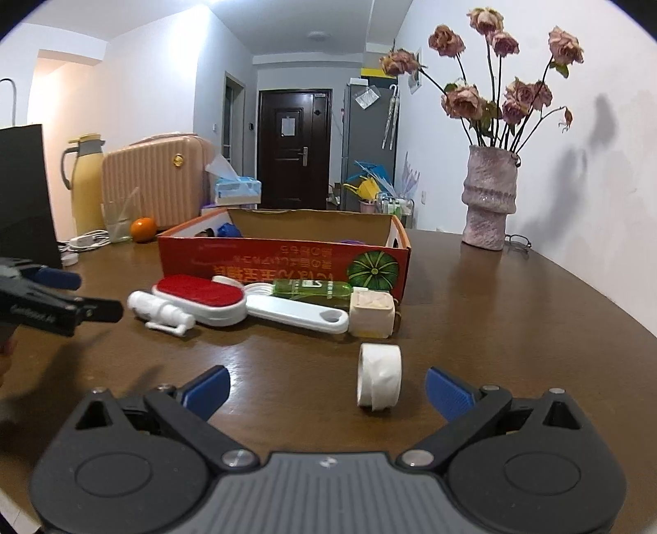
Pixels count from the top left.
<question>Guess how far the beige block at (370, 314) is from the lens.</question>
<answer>27.8 centimetres</answer>
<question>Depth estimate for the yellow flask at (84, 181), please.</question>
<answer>59.1 centimetres</answer>
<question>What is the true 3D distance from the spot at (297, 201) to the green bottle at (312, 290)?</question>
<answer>467.5 centimetres</answer>
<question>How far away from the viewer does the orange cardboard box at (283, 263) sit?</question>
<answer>34.7 centimetres</answer>
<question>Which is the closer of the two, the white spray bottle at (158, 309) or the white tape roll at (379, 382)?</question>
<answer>the white tape roll</answer>
